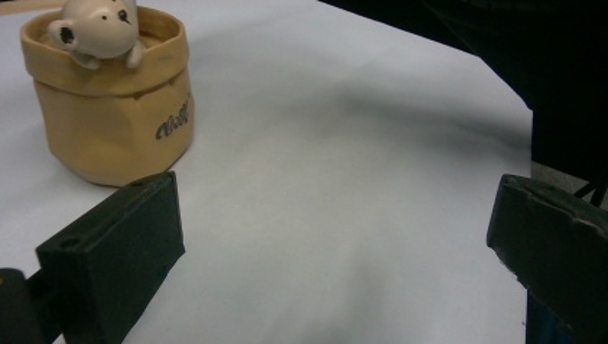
> In this picture, how far from the camera is the pot seen at 110,107? No need to be exact.
Around 149 millimeters
> Is point 516,145 more in the foreground than point 163,151?
No
> For this image, determine the depth of point 139,23. No need to be exact.
Around 191 millimeters
> Need to know the nearer one: point 511,129 or point 311,301.
Point 311,301
